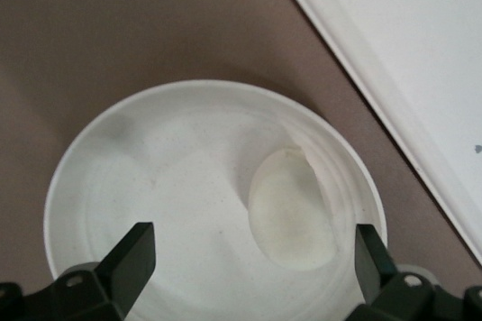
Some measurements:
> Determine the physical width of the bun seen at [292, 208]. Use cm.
4.1 cm
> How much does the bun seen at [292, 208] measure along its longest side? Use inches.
2.5 in
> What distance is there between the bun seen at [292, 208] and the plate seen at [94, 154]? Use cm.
11.8 cm
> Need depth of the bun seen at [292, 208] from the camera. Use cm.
18.0 cm
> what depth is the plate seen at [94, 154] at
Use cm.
20.0 cm
